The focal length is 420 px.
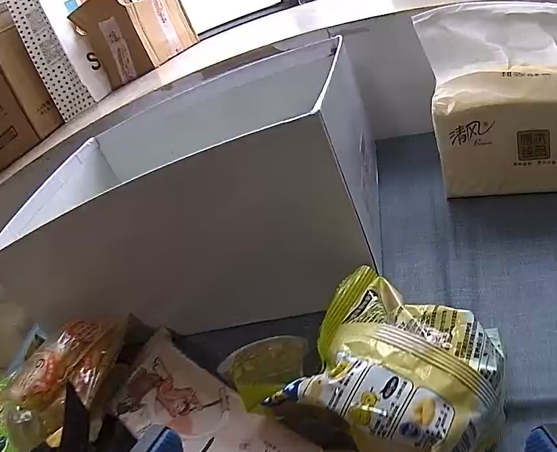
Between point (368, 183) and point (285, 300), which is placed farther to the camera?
point (368, 183)

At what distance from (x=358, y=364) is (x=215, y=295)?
0.425 ft

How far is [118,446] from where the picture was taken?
223mm

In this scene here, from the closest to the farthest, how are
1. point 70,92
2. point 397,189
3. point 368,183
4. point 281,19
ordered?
point 368,183
point 397,189
point 281,19
point 70,92

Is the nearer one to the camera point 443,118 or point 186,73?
point 443,118

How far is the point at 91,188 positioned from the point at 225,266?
258mm

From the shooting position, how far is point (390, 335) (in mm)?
146

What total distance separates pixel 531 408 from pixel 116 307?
10.29 inches

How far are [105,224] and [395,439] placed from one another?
192mm

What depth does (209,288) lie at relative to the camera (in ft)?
0.816

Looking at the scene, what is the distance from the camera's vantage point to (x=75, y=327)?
0.796 ft

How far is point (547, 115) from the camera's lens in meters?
0.219

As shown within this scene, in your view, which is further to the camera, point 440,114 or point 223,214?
point 440,114

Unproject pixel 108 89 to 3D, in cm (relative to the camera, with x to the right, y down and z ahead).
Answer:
(-37.2, -30.7, 81.8)

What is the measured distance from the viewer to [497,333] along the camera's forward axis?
0.563ft

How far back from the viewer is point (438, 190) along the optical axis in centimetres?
30.3

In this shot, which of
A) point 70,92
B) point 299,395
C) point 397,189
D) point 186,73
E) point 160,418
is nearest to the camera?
point 299,395

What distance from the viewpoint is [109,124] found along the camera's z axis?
19.26 inches

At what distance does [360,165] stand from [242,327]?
0.421 feet

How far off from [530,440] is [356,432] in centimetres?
6.8

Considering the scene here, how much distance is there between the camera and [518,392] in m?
0.154

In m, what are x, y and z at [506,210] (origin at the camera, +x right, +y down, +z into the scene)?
(0.155, -0.016, 0.256)

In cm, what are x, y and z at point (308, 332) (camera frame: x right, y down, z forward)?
(1.7, 6.3, 23.8)
